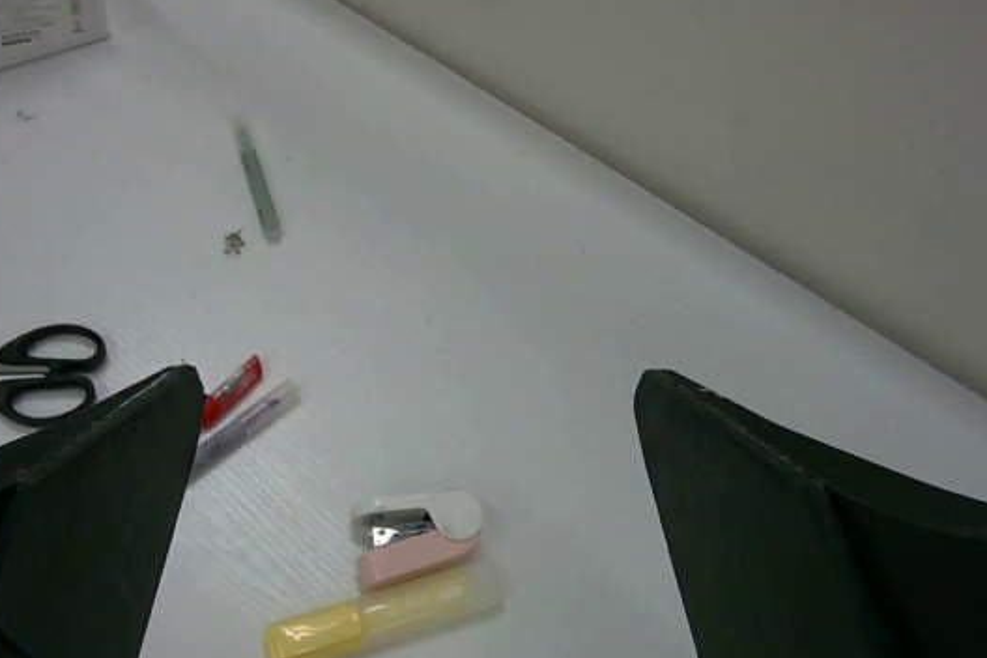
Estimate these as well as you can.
Holding the gripper still, which way must the scissors be shifted, right or left as the camera sees it, to end up at the gripper? right
From the camera's perspective, should a hand pushing the scissors sideways toward the gripper start on its right or left side? left
